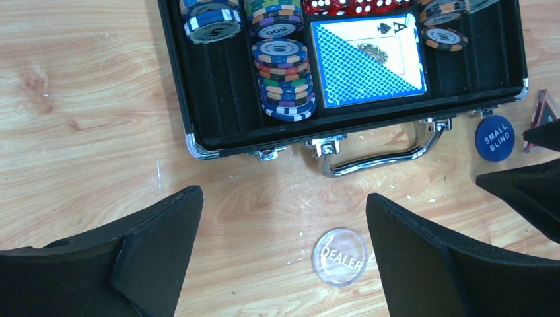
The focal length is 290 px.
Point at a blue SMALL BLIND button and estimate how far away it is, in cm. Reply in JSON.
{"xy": [494, 135], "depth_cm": 28.5}
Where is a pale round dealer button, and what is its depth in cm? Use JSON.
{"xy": [341, 247], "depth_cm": 25.1}
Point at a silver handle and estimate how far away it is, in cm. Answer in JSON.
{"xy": [430, 128], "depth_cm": 23.8}
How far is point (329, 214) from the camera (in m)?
0.248
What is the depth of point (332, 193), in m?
0.248
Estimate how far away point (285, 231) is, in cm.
23.9
